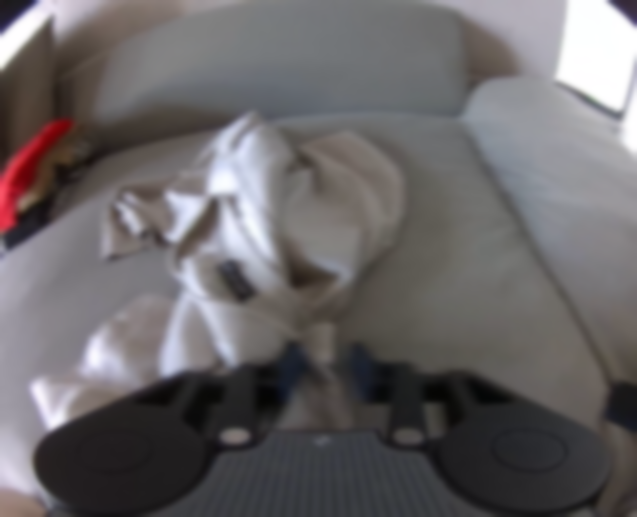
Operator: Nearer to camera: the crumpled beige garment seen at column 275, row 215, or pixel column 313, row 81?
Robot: crumpled beige garment seen at column 275, row 215
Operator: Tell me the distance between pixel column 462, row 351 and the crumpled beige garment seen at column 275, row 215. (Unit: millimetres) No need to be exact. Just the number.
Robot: 149
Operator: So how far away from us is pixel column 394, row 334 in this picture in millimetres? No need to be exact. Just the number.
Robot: 183
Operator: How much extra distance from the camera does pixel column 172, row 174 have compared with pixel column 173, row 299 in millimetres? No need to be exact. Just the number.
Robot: 130
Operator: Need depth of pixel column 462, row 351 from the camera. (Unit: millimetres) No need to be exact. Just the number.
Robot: 172
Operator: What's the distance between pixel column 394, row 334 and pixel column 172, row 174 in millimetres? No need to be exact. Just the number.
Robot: 331
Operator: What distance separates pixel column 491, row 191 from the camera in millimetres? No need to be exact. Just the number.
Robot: 286
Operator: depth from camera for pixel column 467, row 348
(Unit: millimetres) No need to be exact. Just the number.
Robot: 173
